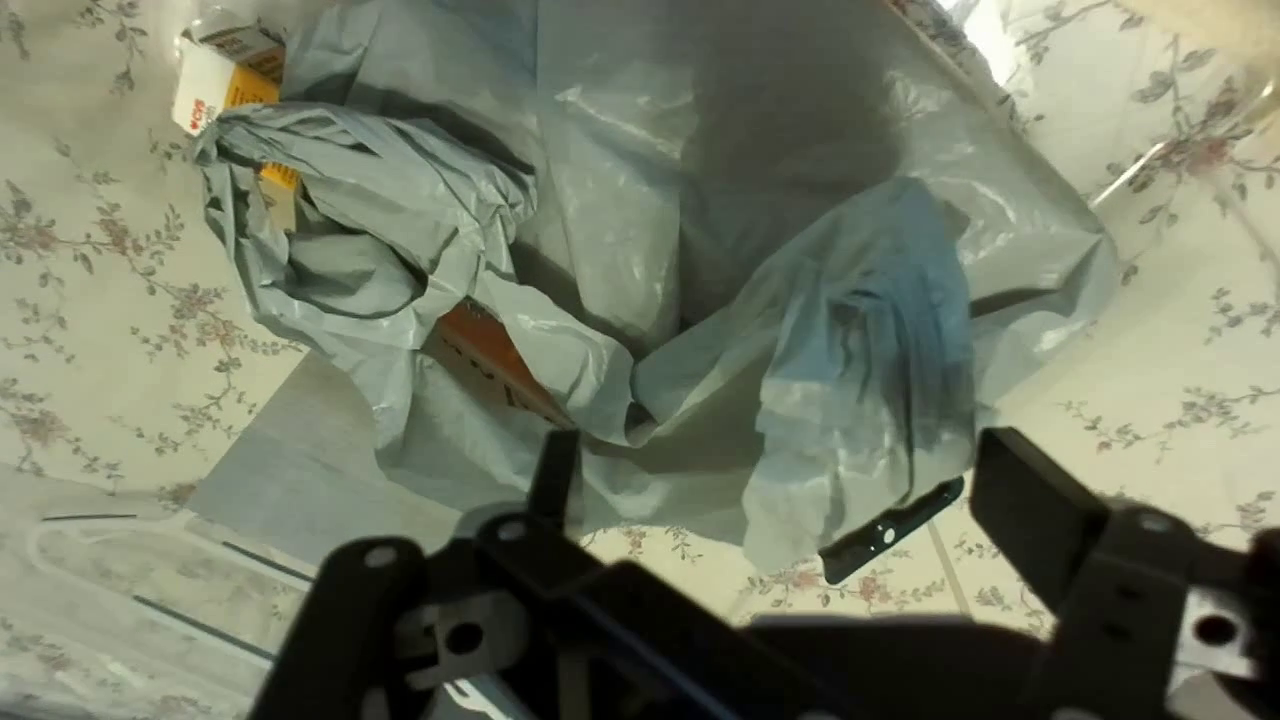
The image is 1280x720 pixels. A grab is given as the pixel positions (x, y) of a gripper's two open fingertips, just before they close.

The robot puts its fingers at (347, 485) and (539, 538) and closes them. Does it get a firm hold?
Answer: No

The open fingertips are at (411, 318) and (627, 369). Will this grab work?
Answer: No

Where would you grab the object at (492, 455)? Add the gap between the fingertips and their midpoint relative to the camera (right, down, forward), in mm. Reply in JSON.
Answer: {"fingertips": [[361, 447], [554, 478]], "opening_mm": 83, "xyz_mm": [-79, 42, 311]}

